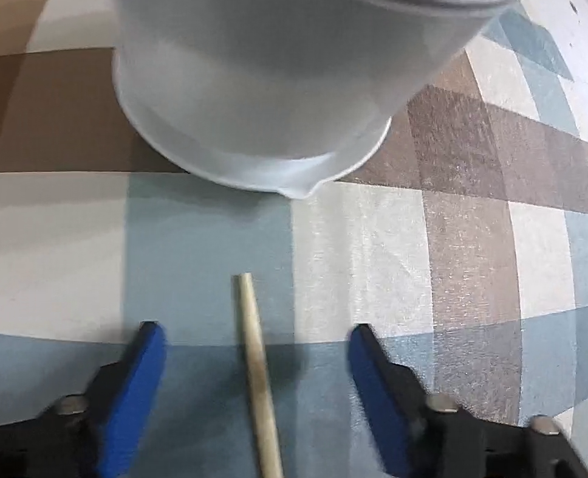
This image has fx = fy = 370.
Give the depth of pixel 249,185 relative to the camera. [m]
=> 0.125 m
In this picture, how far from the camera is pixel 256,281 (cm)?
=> 13.5 cm
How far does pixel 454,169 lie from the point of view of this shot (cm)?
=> 17.5 cm
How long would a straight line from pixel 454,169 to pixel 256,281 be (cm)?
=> 11.4 cm
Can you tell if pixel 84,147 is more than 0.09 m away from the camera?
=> yes
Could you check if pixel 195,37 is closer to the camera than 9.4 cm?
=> yes
